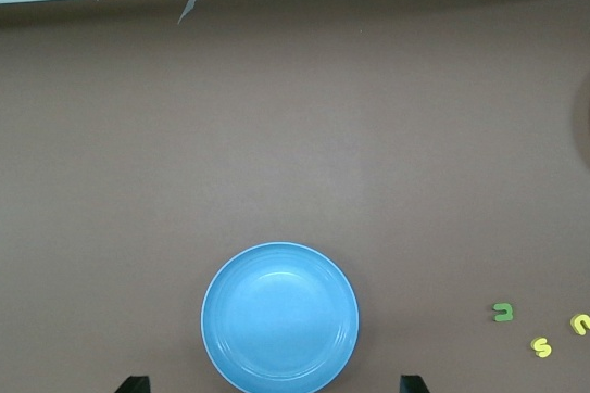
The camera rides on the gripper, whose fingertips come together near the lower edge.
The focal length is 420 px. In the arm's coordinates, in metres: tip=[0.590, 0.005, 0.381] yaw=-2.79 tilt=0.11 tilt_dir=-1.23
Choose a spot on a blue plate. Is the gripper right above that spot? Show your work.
Blue plate: pixel (278, 319)
Spot straight below the gripper: (296, 278)
Error right in the image ≈ -0.024 m
Error up in the image ≈ -0.054 m
Image right, in the arm's axes = (cos(yaw), sin(yaw)) = (cos(-2.79), sin(-2.79)) = (-0.939, -0.344)
Image up, in the arm's axes = (-sin(yaw), cos(yaw)) = (0.344, -0.939)
Move = error right × image right + error up × image up = -0.024 × (-0.939, -0.344) + (-0.054) × (0.344, -0.939) = (0.004, 0.059) m
Target = tip + move = (0.590, 0.005) + (0.004, 0.059) = (0.594, 0.064) m
Length of the move = √(0.004² + 0.059²) = 0.059 m
Lined up (within 0.02 m)? 0.059 ≥ 0.02, so no
